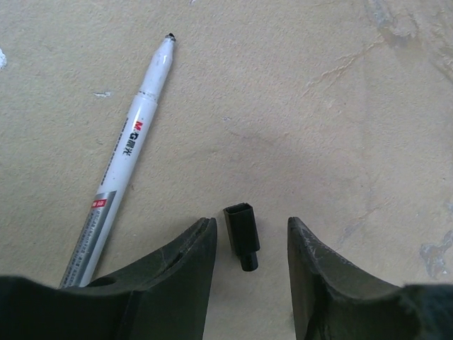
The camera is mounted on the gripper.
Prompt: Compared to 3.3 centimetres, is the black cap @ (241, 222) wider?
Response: no

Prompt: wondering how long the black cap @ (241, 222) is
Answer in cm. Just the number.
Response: 3.6

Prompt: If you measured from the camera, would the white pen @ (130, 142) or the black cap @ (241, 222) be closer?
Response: white pen

